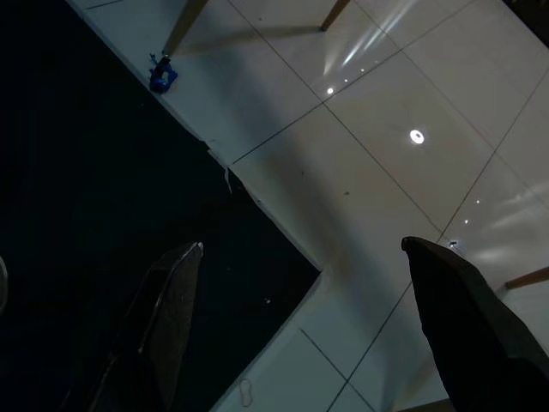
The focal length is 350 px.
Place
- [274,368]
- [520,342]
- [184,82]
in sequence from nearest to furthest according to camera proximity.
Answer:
[520,342] < [274,368] < [184,82]

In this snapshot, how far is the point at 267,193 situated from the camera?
32.35 inches

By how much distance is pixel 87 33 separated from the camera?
0.862 m

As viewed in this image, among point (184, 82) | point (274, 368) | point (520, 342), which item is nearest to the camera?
point (520, 342)

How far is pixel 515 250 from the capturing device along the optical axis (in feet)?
2.948

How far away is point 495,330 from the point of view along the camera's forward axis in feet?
0.224

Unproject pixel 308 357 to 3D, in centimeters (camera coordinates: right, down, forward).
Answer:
(6.8, 31.5, 69.6)

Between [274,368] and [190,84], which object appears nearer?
[274,368]

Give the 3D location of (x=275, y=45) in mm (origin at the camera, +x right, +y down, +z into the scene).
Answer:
(4, -468, 1046)

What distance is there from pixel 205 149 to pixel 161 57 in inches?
11.10

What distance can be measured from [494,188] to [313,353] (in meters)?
0.689

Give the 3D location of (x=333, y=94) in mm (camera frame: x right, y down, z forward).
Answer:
(171, -308, 1007)

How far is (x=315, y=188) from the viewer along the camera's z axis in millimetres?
858

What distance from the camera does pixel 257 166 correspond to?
0.844m

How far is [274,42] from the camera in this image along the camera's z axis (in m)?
1.046

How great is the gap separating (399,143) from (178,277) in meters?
0.978

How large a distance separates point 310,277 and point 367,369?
8.85 inches

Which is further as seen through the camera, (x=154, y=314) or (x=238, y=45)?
(x=238, y=45)

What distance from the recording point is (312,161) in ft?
2.911

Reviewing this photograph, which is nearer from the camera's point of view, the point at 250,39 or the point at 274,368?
the point at 274,368

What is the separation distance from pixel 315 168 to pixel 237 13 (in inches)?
22.41

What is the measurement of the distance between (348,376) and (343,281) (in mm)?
192

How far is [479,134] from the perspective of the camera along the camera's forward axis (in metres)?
1.037
